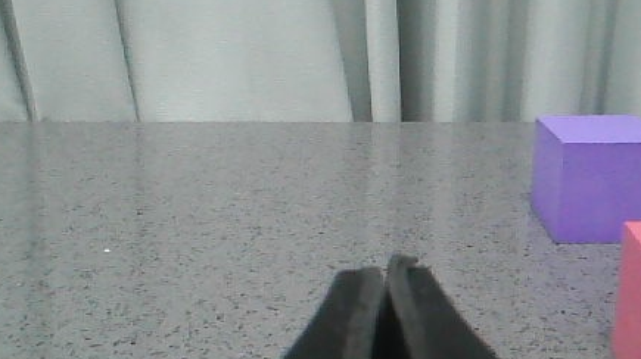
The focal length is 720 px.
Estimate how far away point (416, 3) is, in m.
0.67
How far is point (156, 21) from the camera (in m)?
0.65
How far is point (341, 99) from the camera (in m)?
0.67
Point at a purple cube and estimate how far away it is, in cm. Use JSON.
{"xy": [601, 174], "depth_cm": 39.9}
